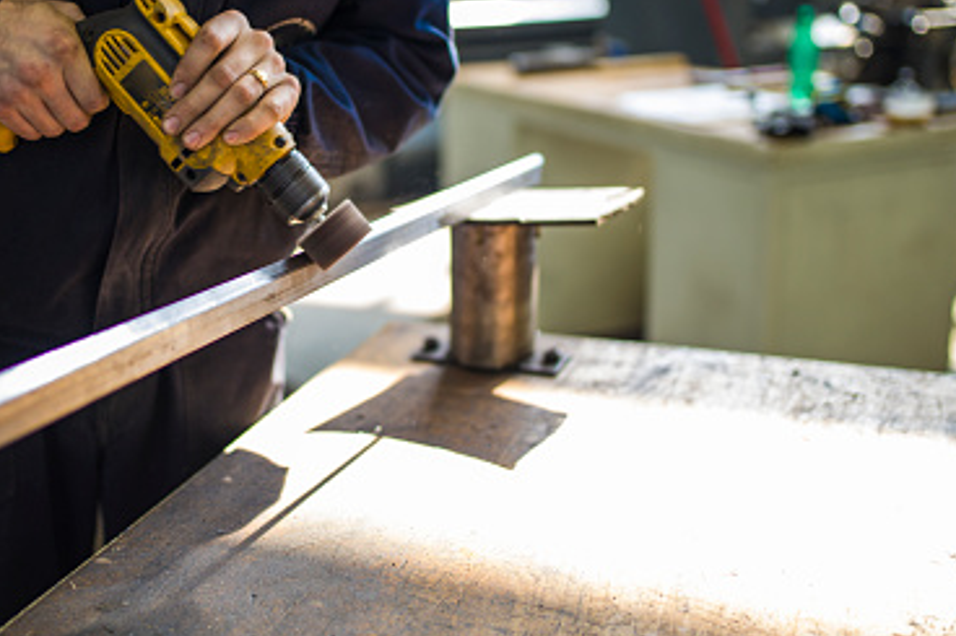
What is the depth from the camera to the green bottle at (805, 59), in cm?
239.5
